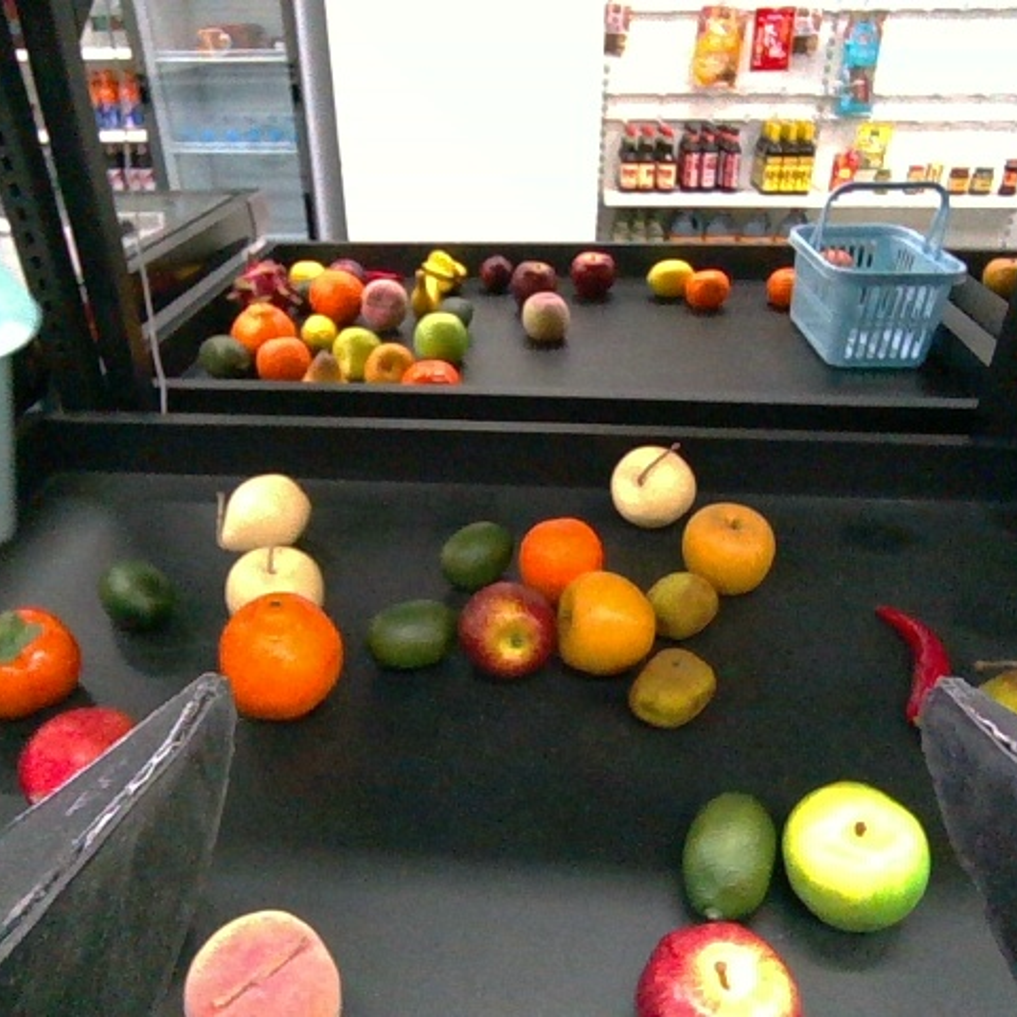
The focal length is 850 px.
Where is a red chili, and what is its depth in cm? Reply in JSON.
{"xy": [926, 659], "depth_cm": 71.0}
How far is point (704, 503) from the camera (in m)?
0.98
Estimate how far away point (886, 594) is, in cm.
81.9
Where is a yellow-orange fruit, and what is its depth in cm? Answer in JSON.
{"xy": [604, 623], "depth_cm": 69.3}
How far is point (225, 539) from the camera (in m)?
0.87
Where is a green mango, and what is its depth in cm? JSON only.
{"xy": [729, 852], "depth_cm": 52.0}
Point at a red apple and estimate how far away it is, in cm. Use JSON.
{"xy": [717, 977], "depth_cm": 42.8}
